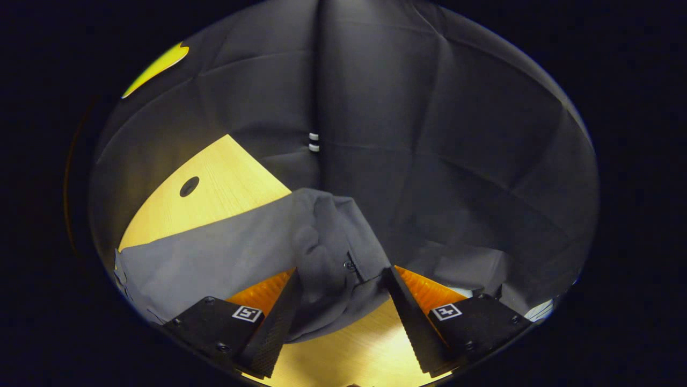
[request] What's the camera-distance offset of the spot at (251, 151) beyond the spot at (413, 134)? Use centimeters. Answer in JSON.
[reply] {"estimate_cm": 9.1}
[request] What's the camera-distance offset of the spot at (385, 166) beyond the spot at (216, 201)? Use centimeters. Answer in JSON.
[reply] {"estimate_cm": 21.5}
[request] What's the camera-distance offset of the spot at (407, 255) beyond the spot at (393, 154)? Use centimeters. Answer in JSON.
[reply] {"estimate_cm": 22.5}
